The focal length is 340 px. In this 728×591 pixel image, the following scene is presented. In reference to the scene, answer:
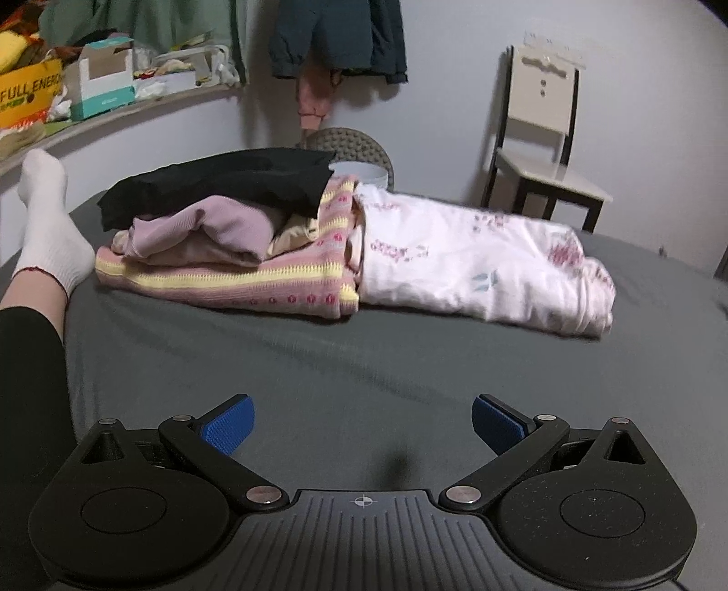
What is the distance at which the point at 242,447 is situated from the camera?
183 millimetres

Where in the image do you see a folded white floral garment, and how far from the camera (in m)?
[478,268], 0.288 m

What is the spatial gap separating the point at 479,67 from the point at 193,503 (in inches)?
64.86

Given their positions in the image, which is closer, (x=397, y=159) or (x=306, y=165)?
(x=306, y=165)

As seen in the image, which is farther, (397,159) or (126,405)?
(397,159)

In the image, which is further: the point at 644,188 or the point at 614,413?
the point at 644,188

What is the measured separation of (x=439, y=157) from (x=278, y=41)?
926mm

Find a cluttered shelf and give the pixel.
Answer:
[91,99]

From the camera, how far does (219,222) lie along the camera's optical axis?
0.768 ft

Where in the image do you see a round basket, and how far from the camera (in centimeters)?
(359, 154), 143.2 centimeters

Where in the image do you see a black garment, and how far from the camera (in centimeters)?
(218, 187), 24.2 centimeters

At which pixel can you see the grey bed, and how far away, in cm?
(317, 363), 23.7 cm

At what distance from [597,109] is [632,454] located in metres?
1.82

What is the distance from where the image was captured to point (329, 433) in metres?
0.20

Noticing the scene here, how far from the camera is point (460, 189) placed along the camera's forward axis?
1.53 meters

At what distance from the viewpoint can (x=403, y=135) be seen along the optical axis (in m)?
1.39

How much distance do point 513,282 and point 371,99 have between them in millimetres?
1381

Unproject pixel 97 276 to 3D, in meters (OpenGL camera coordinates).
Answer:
(-0.267, 0.039, -0.263)

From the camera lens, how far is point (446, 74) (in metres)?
1.18

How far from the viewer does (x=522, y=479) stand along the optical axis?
67mm

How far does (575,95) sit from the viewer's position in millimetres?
1077

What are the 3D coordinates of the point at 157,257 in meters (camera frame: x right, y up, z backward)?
(-0.179, 0.050, -0.253)

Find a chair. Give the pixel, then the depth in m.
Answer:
[544, 168], 1.140 m
